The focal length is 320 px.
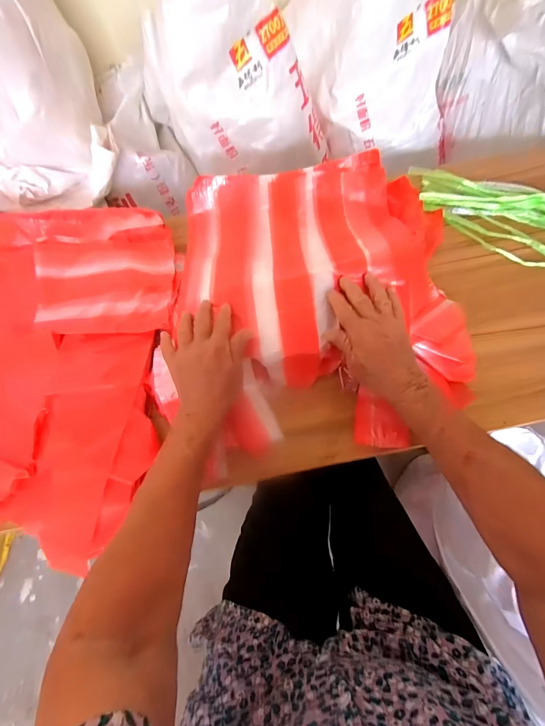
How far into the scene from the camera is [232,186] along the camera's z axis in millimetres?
508

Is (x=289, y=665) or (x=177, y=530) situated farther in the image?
(x=289, y=665)

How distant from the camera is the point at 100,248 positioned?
503mm

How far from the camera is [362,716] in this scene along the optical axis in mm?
262

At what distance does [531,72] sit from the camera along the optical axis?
2.095 feet

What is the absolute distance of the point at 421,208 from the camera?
0.56m

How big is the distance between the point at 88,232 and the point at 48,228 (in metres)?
0.08

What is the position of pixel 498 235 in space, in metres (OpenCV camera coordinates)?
(0.369, -0.208, 0.520)

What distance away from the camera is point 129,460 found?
380 mm

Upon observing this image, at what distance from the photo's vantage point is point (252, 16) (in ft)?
1.69

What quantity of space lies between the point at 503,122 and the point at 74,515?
1070 mm

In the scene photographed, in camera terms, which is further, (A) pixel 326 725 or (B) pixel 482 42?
(B) pixel 482 42

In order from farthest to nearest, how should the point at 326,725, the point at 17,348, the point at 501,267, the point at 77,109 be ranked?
the point at 77,109 > the point at 501,267 > the point at 17,348 > the point at 326,725

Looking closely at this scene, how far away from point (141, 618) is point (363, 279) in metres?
0.40

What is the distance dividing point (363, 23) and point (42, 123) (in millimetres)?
595

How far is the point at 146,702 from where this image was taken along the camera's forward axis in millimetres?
215

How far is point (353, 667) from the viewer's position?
316 mm

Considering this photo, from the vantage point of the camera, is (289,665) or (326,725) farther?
(289,665)

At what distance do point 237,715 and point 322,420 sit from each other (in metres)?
0.32

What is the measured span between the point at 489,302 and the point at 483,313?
20mm

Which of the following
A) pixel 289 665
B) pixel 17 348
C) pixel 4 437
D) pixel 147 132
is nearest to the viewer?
pixel 289 665

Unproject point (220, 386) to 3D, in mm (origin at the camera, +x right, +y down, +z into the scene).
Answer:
(-58, 26, 352)

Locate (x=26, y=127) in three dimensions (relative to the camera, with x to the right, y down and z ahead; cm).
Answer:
(-40.4, -38.6, 52.3)
